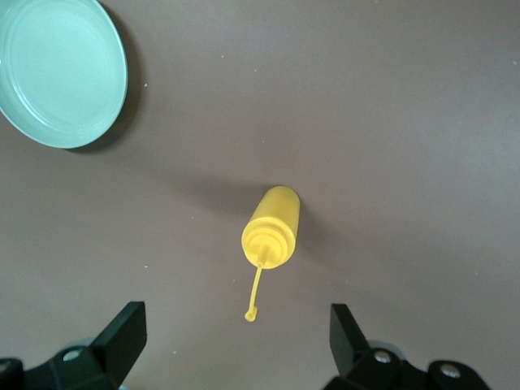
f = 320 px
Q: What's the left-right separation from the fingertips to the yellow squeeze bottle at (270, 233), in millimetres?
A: 19 millimetres to the right to line up with the yellow squeeze bottle at (270, 233).
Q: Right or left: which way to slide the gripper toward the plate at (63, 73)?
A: Left.
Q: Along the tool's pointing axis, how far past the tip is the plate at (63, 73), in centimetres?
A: About 26.7 centimetres along the axis.
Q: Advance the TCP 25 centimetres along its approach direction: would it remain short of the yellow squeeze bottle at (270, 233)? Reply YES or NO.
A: NO
